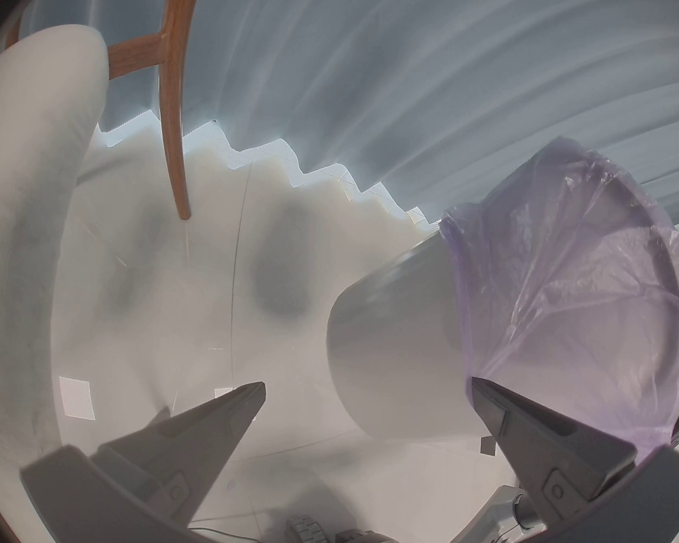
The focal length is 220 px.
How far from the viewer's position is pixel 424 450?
2.002ft

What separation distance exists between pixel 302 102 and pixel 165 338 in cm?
59.8

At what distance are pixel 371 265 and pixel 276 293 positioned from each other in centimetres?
32.5

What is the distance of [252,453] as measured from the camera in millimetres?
366

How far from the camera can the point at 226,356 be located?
41.1 centimetres

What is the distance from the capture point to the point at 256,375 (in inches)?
17.00

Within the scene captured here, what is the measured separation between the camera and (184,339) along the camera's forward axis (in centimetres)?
37.4

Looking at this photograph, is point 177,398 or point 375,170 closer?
point 177,398

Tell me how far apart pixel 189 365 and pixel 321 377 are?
1.001 feet

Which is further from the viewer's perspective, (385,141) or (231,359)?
(385,141)

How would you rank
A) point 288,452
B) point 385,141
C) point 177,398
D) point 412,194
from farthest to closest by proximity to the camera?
point 412,194, point 385,141, point 288,452, point 177,398

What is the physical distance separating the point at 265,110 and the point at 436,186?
56.5cm

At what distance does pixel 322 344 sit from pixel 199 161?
0.563m

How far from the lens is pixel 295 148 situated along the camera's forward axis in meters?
0.553

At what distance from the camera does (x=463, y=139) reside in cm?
51.3

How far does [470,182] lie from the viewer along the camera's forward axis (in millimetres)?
665

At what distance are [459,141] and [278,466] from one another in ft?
3.233

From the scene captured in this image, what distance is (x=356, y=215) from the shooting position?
713 mm

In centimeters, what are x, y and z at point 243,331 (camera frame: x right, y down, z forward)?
(-21.1, 12.8, 44.4)

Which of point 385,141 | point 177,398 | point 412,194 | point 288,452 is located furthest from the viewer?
point 412,194

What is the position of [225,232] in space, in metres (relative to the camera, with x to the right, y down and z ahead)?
(-0.266, -0.091, 0.472)

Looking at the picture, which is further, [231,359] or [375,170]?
[375,170]

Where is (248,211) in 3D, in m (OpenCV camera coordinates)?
(-0.229, -0.150, 0.515)
